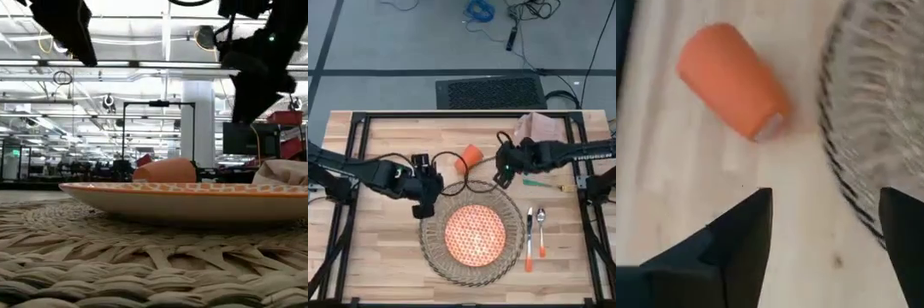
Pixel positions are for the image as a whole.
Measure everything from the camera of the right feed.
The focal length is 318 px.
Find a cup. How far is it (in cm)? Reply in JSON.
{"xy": [732, 80], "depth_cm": 28.7}
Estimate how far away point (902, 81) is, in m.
0.29
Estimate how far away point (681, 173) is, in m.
0.37
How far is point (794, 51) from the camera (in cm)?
34.1
